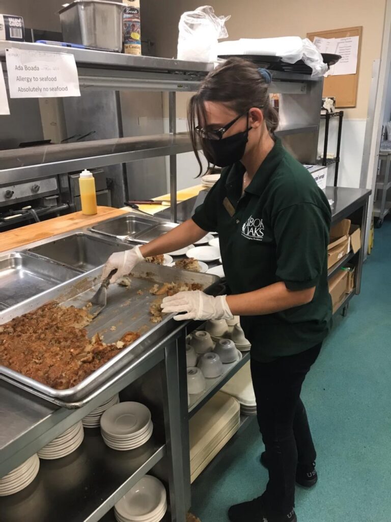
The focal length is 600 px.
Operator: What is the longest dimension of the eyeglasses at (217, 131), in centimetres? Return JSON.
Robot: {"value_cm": 14}
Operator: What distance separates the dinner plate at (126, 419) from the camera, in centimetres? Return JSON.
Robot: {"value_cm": 185}
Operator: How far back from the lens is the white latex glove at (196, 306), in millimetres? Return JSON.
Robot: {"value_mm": 1682}
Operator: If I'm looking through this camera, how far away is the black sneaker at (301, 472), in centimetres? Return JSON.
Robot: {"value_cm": 214}
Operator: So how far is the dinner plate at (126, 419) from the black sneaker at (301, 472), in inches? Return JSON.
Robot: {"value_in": 28}
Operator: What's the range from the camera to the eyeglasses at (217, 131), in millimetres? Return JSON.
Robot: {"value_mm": 1607}
